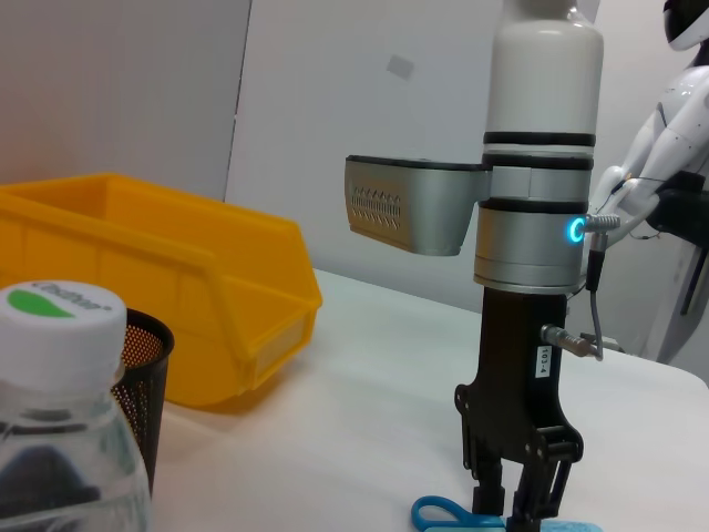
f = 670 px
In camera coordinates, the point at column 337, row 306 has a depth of 73.4 centimetres.
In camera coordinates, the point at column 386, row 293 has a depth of 81.1 centimetres.
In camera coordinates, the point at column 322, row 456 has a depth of 45.0 centimetres.
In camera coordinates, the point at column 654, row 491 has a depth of 48.8 centimetres.
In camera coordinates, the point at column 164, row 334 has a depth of 34.5 centimetres.
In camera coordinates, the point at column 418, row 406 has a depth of 54.4 centimetres.
